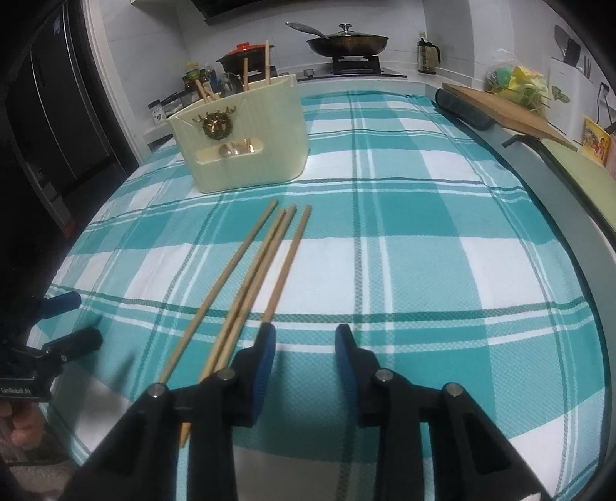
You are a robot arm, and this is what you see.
distance camera the dark roll at (462, 108)
(in centimeters) A rough figure will do.
The camera is 32 centimeters from the dark roll at (462, 108).
What's the depth of the point at (308, 367) in this frame, in centimeters? A rough figure will do.
Depth: 14 centimeters.
Compare the depth of the point at (429, 367) and the point at (403, 108). Which is farther?
Farther: the point at (403, 108)
How far does the camera sit from the point at (253, 377), in centimeters? A rough figure will do.
Approximately 8 centimeters.
Let me know the depth of the point at (432, 409). (in centimeters) A rough figure will do.
Roughly 6 centimeters from the viewpoint.
At what distance from the camera does the point at (374, 393) appear, in centimeters? A rough figure will do.
Somewhere near 7 centimeters.
Given 8.9 centimeters, is the point at (339, 263) nearer the camera than that? Yes or no?
No.
